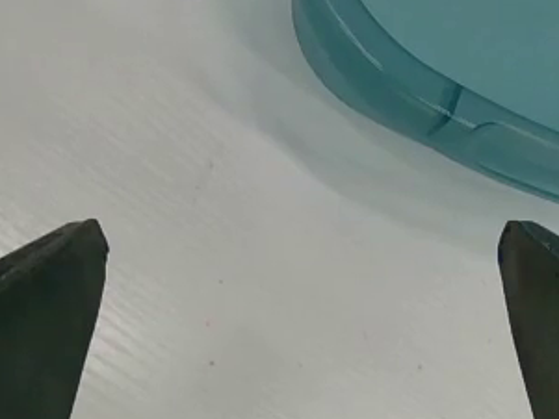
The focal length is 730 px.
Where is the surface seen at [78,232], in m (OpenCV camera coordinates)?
(-0.038, 0.004, 0.142)

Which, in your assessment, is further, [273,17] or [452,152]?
[273,17]

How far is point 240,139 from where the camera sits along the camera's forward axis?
301mm

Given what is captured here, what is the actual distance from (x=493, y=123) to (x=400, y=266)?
9.0cm

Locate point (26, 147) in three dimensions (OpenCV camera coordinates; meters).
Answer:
(-0.093, -0.023, 0.274)

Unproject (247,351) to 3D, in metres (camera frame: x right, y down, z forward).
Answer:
(-0.011, 0.053, 0.281)

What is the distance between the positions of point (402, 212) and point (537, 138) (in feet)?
0.273

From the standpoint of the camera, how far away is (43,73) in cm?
28.2

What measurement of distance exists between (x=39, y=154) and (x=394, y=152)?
14.8cm

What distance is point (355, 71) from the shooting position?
24.3 cm

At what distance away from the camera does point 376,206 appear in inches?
12.35

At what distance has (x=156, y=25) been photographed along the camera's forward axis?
0.302m

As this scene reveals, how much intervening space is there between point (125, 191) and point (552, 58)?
0.752 feet

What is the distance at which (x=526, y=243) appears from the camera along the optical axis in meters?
0.134

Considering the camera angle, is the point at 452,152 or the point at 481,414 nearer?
the point at 452,152

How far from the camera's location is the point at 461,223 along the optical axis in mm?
325

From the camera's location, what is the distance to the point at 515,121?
24.4 centimetres

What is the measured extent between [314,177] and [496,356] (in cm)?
11.1

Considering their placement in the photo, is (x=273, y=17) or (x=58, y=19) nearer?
(x=58, y=19)

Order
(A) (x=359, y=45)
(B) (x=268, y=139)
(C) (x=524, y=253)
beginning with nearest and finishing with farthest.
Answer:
(C) (x=524, y=253)
(A) (x=359, y=45)
(B) (x=268, y=139)

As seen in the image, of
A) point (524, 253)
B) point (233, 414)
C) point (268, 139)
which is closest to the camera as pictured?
point (524, 253)

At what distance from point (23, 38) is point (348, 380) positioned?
0.184m

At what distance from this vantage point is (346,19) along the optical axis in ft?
0.770
